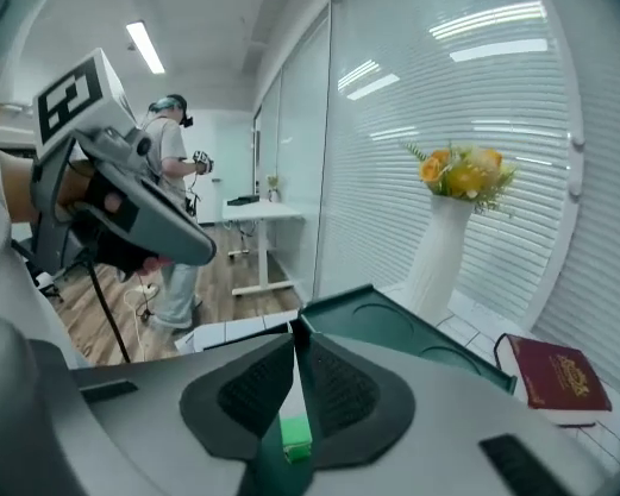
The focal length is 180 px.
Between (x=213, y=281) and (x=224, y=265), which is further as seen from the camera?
(x=224, y=265)

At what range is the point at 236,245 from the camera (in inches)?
109.58

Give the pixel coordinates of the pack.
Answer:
(294,428)

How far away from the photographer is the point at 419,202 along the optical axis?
1.857 ft

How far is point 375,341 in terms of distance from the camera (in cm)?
19.0

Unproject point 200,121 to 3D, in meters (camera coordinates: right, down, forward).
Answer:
(-2.274, -2.662, 2.921)

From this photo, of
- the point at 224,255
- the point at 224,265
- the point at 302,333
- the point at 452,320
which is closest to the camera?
the point at 302,333

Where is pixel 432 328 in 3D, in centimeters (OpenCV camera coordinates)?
(16.3, 10.7, 20.2)

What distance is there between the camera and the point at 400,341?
0.189 metres

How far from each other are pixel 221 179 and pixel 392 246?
3.798 meters

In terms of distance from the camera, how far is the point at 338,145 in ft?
3.037

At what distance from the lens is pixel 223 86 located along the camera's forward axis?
2.796 metres

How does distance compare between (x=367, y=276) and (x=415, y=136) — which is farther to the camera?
(x=367, y=276)

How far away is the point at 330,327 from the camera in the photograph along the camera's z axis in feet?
0.690

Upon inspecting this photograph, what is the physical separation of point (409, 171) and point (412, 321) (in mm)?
569

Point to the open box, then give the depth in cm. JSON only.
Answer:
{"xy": [419, 337], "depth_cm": 19.3}

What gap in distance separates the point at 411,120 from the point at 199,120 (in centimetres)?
421.5

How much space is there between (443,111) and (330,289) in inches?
42.22

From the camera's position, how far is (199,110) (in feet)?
9.267
